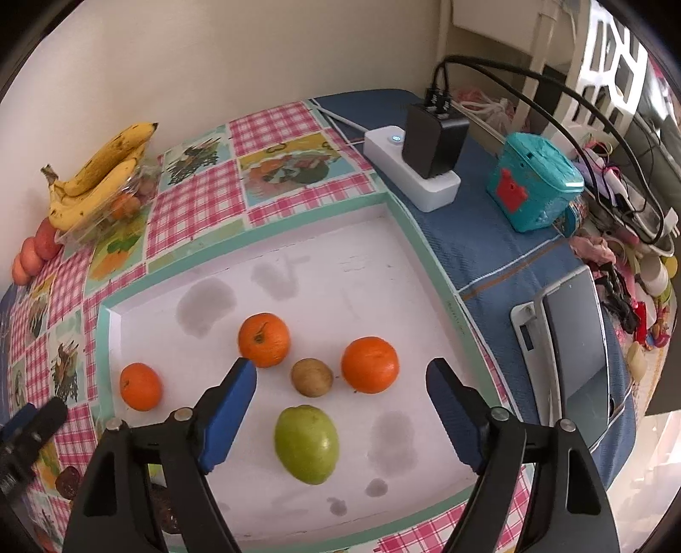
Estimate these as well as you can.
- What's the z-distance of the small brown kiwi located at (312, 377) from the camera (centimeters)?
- 15.4 centimeters
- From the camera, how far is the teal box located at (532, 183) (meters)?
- 0.178 meters
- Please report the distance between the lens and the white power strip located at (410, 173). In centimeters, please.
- 22.6 centimeters
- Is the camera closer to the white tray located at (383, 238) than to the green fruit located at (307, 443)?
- no
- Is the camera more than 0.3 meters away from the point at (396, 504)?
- no
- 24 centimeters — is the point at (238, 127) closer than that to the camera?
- no
